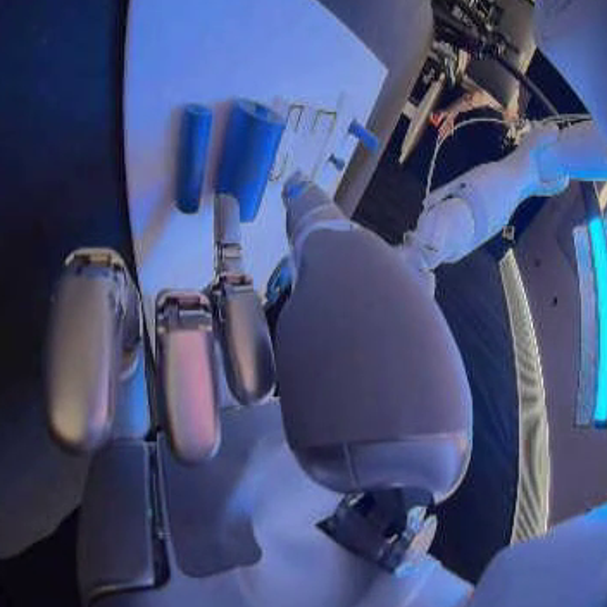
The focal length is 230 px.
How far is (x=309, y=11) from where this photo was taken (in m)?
0.11

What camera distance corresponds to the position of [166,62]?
6.7 centimetres

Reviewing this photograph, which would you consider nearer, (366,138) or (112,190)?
(112,190)

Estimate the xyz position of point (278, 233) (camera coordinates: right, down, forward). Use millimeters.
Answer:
(-33, -75, 305)

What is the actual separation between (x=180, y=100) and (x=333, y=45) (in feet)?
0.50

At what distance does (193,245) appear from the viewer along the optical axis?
0.16m

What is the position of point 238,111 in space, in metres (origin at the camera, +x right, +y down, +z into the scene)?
(-0.035, -0.087, 0.109)

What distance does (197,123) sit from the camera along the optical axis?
88 millimetres

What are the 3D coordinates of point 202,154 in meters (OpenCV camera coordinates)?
(-0.051, -0.061, 0.100)

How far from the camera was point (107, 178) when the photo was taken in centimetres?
7.8

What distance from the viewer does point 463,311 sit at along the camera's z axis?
5.672 ft

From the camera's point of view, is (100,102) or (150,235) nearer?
(100,102)

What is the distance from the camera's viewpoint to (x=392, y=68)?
1.006 ft

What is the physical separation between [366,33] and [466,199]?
314mm

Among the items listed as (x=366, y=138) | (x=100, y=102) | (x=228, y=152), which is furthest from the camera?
(x=366, y=138)

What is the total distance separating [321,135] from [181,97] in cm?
14.8

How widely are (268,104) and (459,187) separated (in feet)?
1.40

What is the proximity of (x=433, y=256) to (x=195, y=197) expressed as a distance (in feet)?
1.37

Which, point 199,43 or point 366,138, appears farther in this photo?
point 366,138

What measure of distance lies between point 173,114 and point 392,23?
32.0 centimetres

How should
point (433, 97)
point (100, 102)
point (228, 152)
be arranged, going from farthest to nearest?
point (433, 97)
point (228, 152)
point (100, 102)

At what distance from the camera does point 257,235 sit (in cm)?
24.9

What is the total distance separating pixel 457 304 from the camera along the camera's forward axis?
175.0cm
